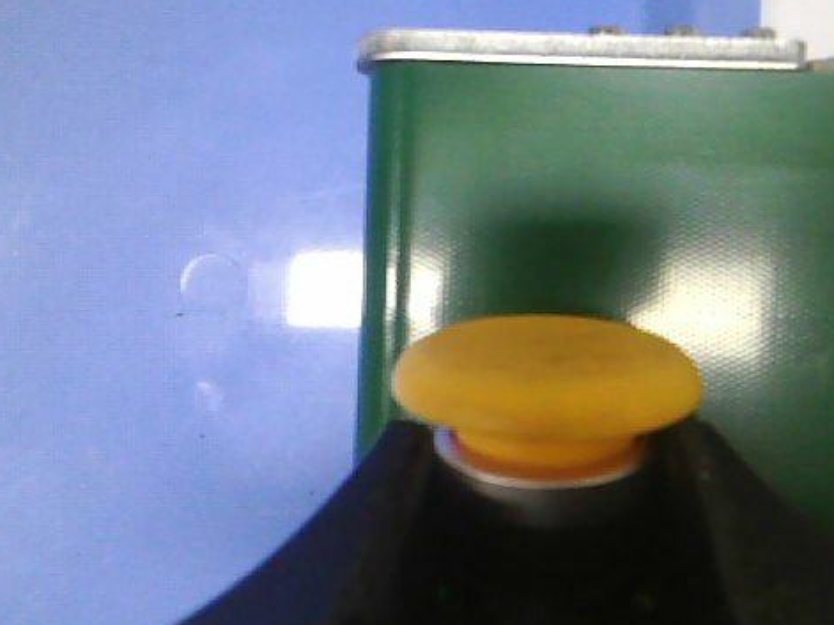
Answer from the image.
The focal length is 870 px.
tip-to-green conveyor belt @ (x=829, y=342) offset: Right 5 cm, then up 1 cm, then forward 4 cm.
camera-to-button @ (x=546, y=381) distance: 11 cm.
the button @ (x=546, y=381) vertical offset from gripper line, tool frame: Up 2 cm.
